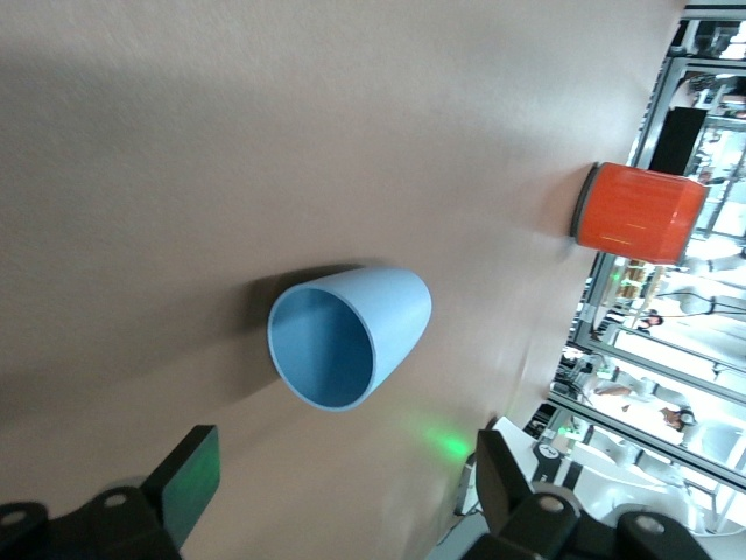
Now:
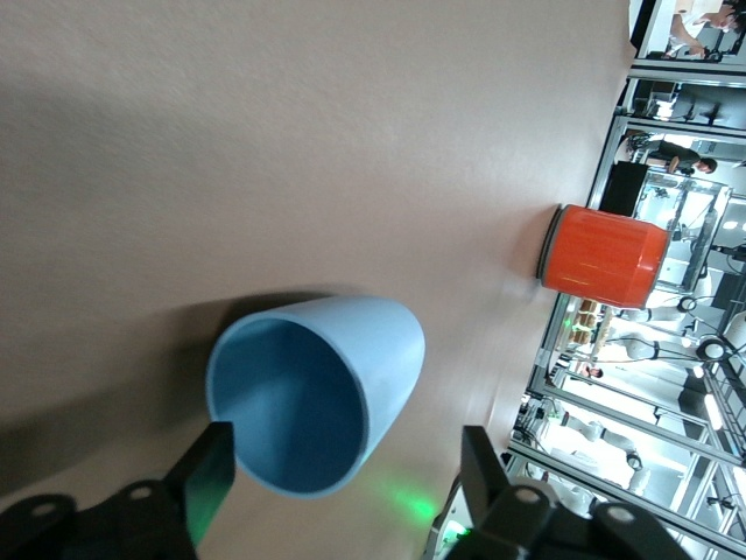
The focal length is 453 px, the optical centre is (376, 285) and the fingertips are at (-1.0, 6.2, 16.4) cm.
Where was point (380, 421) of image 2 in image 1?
[387, 362]
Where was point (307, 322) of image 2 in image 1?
[333, 291]
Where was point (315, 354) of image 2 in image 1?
[341, 312]
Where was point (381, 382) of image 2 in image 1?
[387, 332]
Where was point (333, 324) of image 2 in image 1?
[354, 291]
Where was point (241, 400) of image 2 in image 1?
[291, 344]
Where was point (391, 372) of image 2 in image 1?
[396, 325]
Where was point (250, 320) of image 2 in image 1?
[294, 289]
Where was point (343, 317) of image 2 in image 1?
[361, 286]
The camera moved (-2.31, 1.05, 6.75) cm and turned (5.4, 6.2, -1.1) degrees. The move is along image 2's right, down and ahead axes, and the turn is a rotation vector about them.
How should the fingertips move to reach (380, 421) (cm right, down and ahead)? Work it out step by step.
Match in image 1: (387, 362)
Lens distortion: small
With the camera's turn undone = (387, 362) rotated by (-5.4, -6.2, 1.1) degrees = (336, 407)
Disparity in x = 336 - 380 = -44 px
Pixels from centre = 336 - 376 = -40 px
Depth = (focal length × move right - pixels from centre × move ahead) / disparity = (453 × (-2.31) - (-40) × 6.75) / (-44) = (-1046.43 - (-270)) / (-44) = -776.43 / (-44) = 17.6 cm
Right of the camera = (x - centre x) × depth / focal length = (380 - 376) × 17.6 / 453 = 0.2 cm
Down from the camera = (y - centre y) × depth / focal length = (421 - 285) × 17.6 / 453 = 5.3 cm
From the fingertips = (right, down, depth) - fingertips = (0.2, 5.3, 17.6) - (-1.0, 6.2, 16.4) = (1.2, -0.9, 1.2) cm
Is that point where the fingertips would close? maybe
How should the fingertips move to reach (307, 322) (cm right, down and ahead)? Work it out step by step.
Match in image 1: (333, 291)
Lens distortion: small
With the camera's turn undone = (333, 291) rotated by (-5.4, -6.2, 1.1) degrees = (282, 333)
Disparity in x = 282 - 307 = -25 px
Pixels from centre = 282 - 376 = -94 px
Depth = (focal length × move right - pixels from centre × move ahead) / disparity = (453 × (-2.31) - (-94) × 6.75) / (-25) = (-1046.43 - (-634.5)) / (-25) = -411.93 / (-25) = 16.5 cm
Right of the camera = (x - centre x) × depth / focal length = (307 - 376) × 16.5 / 453 = -2.5 cm
Down from the camera = (y - centre y) × depth / focal length = (322 - 285) × 16.5 / 453 = 1.3 cm
From the fingertips = (right, down, depth) - fingertips = (-2.5, 1.3, 16.5) - (-1.0, 6.2, 16.4) = (-1.5, -4.9, 0.1) cm
Is that point where the fingertips would close? no
